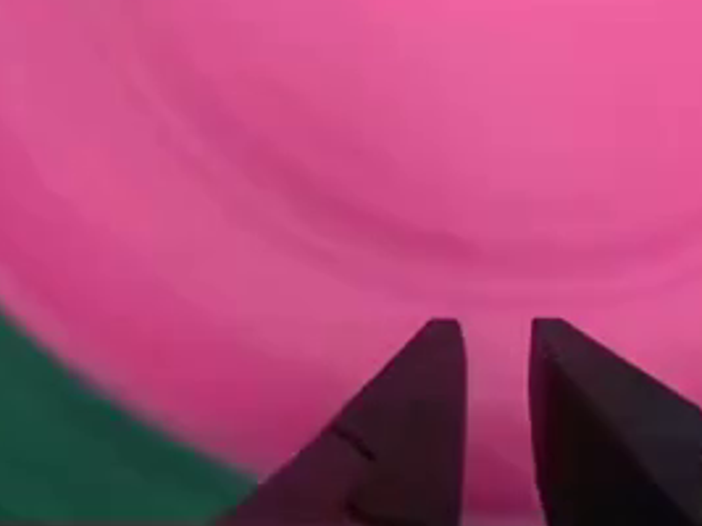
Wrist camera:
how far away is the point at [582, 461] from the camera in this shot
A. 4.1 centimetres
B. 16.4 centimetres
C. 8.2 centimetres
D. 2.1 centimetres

C

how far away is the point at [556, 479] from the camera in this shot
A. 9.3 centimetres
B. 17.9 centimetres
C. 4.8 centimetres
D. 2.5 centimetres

A

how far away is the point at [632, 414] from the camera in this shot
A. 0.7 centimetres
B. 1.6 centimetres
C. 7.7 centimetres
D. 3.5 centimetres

C

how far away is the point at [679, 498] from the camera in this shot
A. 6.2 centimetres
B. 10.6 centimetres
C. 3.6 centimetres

A

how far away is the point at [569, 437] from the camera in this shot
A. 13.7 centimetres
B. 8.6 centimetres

B

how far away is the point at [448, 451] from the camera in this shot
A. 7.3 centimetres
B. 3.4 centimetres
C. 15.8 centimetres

A

